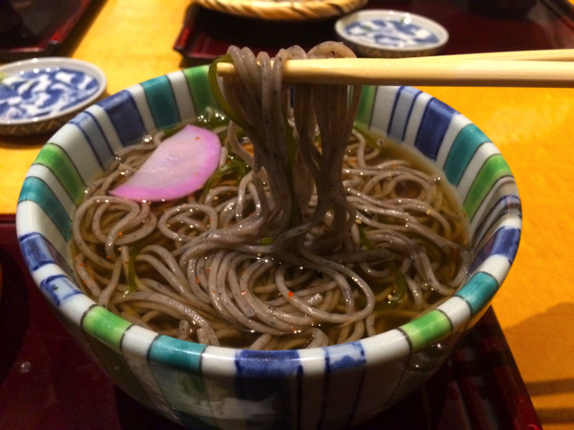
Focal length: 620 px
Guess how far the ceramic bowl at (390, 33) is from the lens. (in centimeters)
I'd estimate 51.4 centimeters.
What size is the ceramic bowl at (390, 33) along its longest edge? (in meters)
I'd say 0.093 meters.
